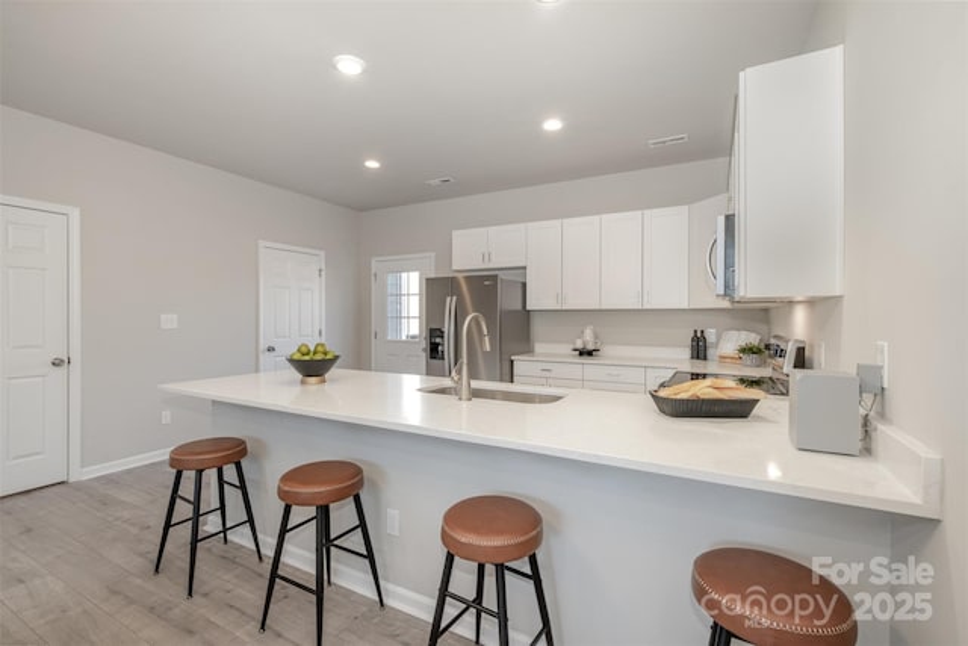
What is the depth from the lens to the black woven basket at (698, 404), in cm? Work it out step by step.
Edges: (653, 402), (756, 407)
Real size parallel to the image plane: about 35.7 cm
Size in pixels = sqrt((756 - 653)^2 + (407 - 402)^2) = 103 px
Focal length: about 430 px
Distance from the camera = focal length * real size / size in pixels = 430 * 35.7 / 103 = 149.0 cm
